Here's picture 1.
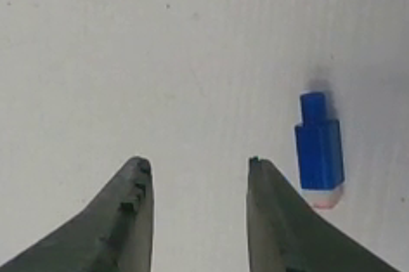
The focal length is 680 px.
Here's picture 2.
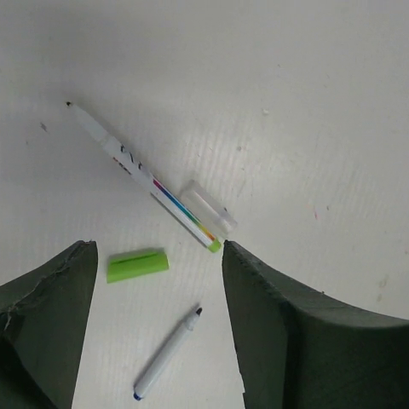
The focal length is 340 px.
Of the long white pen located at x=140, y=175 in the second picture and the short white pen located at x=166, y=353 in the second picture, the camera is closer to the long white pen.
